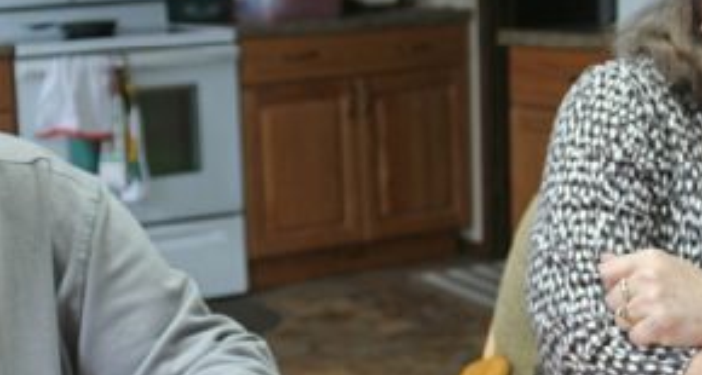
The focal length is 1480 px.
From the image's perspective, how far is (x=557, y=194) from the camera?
5.20ft

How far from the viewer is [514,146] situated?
442 centimetres

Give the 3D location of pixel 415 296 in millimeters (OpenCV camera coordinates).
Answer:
(197, 337, 4593)

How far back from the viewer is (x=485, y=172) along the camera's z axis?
198 inches

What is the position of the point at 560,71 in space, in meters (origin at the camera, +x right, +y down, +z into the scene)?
(0.59, -0.33, 4.21)

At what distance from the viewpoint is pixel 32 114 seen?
4.19 meters

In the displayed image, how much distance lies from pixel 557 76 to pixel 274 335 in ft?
3.56

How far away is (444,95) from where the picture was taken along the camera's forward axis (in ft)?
16.3

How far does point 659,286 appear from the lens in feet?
4.68

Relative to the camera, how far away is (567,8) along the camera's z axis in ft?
16.3

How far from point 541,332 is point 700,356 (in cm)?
19

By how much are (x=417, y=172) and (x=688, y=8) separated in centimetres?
322

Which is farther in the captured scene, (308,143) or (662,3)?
(308,143)

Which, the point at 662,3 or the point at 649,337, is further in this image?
the point at 662,3

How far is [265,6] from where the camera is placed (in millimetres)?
4740

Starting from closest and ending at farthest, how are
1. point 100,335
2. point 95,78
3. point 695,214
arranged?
1. point 100,335
2. point 695,214
3. point 95,78

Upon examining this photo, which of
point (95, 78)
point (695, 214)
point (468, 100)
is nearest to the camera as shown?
point (695, 214)

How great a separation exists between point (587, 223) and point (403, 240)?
349cm

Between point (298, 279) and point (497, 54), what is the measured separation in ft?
3.25

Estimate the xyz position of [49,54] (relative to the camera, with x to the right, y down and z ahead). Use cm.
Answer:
(-86, -38, 418)

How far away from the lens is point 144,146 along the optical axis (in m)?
4.35

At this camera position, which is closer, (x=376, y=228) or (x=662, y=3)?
(x=662, y=3)

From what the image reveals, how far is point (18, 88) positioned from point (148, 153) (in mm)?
456
